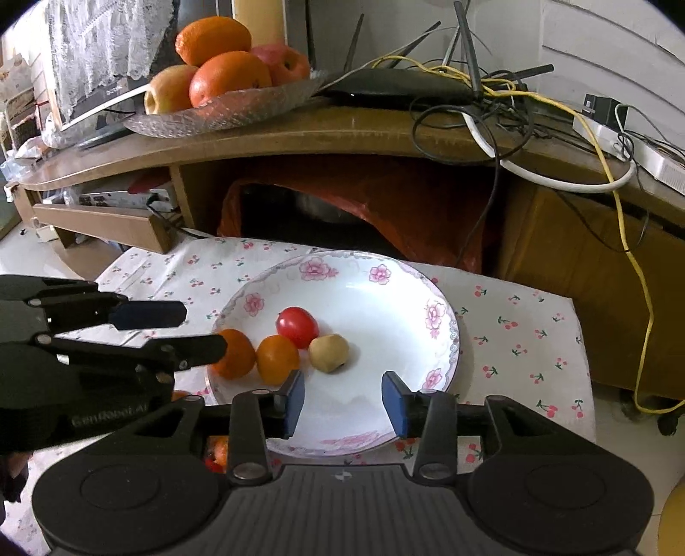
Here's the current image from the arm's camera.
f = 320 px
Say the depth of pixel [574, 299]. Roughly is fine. 11 inches
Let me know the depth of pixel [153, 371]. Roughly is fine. 4 inches
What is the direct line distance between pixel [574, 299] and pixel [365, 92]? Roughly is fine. 13 inches
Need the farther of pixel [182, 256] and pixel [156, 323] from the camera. Pixel [182, 256]
